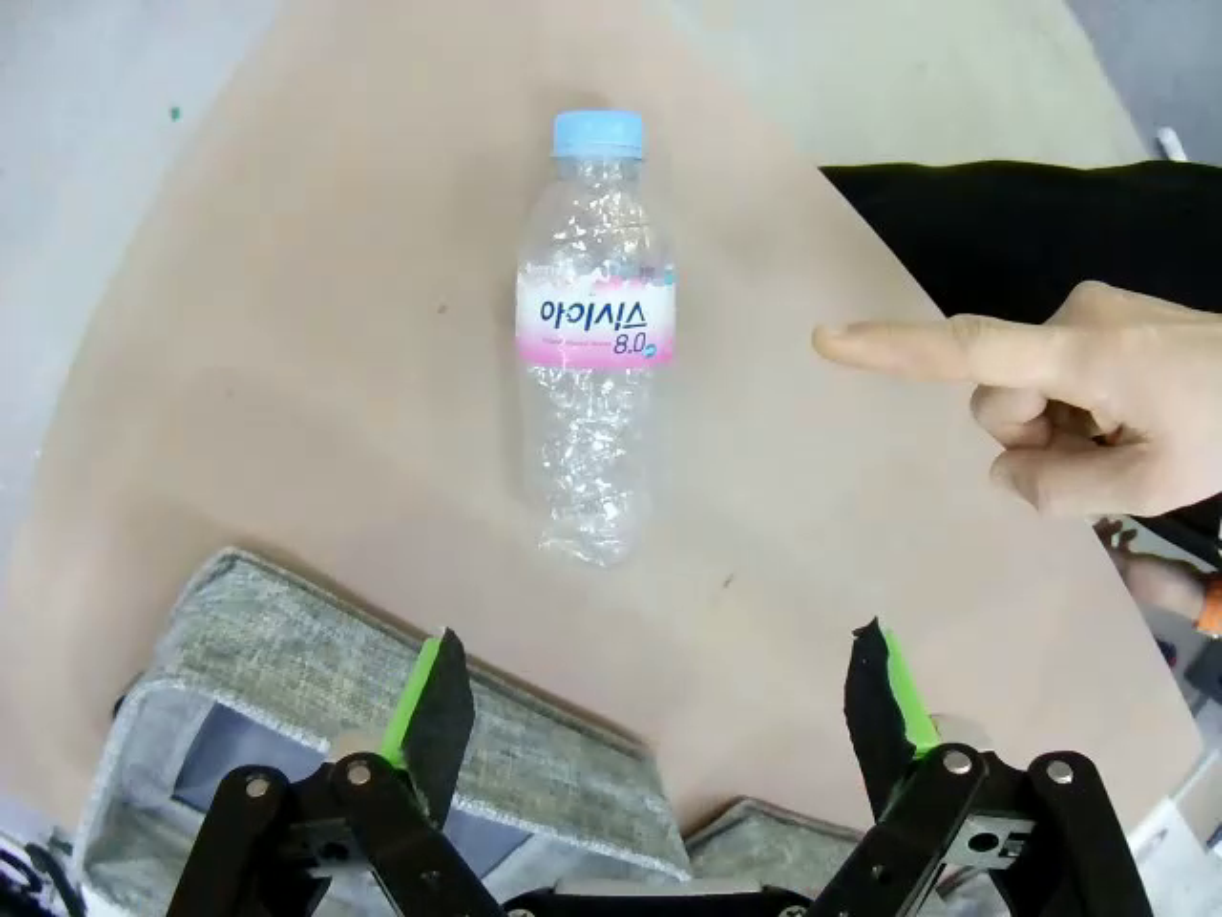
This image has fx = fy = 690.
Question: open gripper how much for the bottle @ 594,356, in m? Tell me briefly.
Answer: Roughly 0.057 meters.

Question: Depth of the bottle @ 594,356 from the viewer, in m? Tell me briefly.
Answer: Estimated at 0.234 meters.

